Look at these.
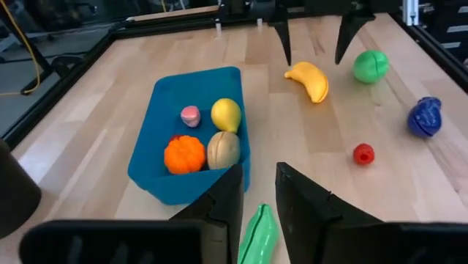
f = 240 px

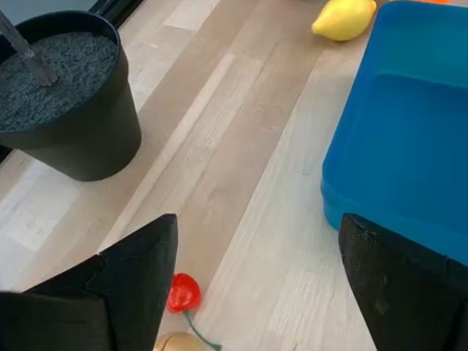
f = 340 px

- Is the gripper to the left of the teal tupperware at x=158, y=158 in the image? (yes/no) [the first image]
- No
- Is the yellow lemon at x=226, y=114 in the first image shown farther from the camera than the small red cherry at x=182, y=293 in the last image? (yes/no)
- Yes
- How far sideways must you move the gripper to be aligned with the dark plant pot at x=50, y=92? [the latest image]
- Left: 13.3 centimeters
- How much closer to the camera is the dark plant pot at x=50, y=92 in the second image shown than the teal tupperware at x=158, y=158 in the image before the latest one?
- 6.7 centimeters
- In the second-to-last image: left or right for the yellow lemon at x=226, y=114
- Left
